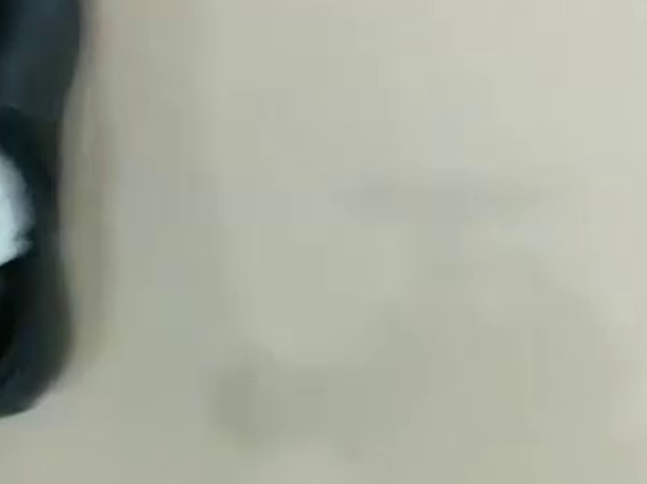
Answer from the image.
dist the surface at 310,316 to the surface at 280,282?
2.2 centimetres
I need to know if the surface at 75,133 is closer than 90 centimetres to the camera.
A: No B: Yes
B
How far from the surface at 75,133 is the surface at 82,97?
1.8 centimetres
